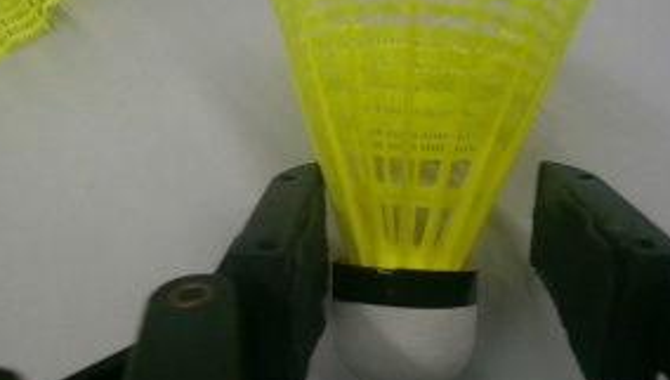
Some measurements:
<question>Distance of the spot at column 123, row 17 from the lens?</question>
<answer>It's 13.7 cm away.</answer>
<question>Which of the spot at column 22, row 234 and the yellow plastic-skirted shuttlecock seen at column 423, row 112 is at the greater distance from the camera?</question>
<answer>The spot at column 22, row 234 lies farther out.</answer>
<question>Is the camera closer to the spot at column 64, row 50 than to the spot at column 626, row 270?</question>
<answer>No.</answer>
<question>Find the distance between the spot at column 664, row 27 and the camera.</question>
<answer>Roughly 12.6 cm from the viewpoint.</answer>
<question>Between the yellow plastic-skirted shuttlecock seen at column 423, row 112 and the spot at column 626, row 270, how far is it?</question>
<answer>That's roughly 3.4 cm.</answer>
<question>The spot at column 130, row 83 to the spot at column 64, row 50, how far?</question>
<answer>They're about 2.0 cm apart.</answer>
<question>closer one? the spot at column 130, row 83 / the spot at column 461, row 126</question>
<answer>That would be the spot at column 461, row 126.</answer>
